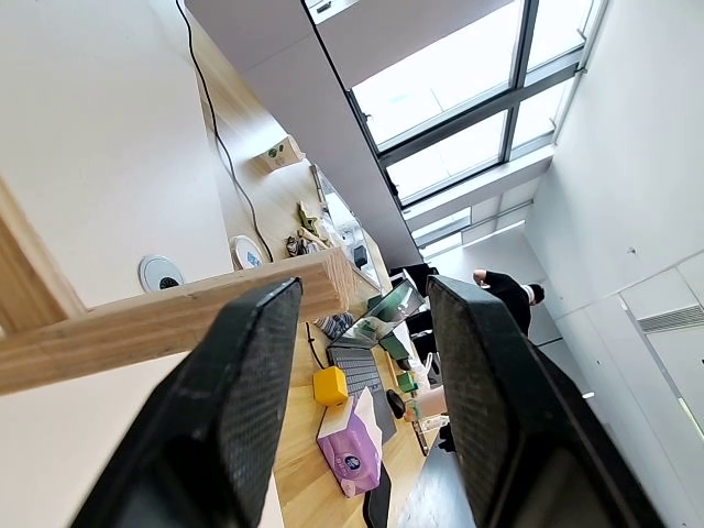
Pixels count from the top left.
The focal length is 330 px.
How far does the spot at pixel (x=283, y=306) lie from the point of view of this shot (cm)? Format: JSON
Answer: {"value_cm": 9.0}
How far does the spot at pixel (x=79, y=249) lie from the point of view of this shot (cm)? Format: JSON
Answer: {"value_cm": 29.4}
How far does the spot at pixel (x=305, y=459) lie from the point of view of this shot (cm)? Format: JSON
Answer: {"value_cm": 51.4}
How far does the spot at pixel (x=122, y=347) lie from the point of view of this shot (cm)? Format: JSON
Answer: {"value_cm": 11.1}
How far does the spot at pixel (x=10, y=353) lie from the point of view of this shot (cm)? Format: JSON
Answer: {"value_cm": 11.0}
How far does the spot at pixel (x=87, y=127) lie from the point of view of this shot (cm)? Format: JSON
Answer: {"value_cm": 35.8}
